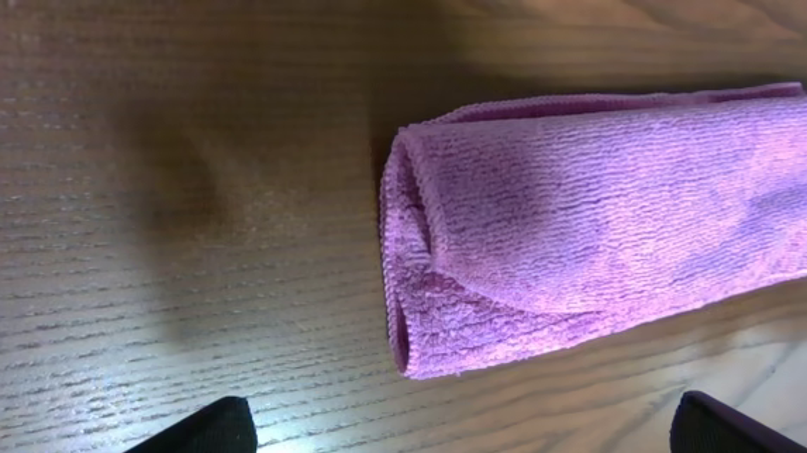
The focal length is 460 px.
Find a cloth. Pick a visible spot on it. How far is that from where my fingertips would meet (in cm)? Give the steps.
Where the fingertips would meet: pixel (450, 415), depth ~ 9.5 cm
Cloth: pixel (589, 211), depth ~ 14.9 cm
Ahead = object depth - fingertip depth = 14.9 - 9.5 = 5.4 cm
Right of the fingertips ~ 4.5 cm
Down from the fingertips ~ -4.8 cm
Straight-line distance = sqrt(ahead**2 + right**2 + down**2) = sqrt(5.4**2 + 4.5**2 + (-4.8)**2) = 8.5 cm
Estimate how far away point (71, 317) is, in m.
0.127
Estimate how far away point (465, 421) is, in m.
0.189
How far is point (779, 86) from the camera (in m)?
0.228
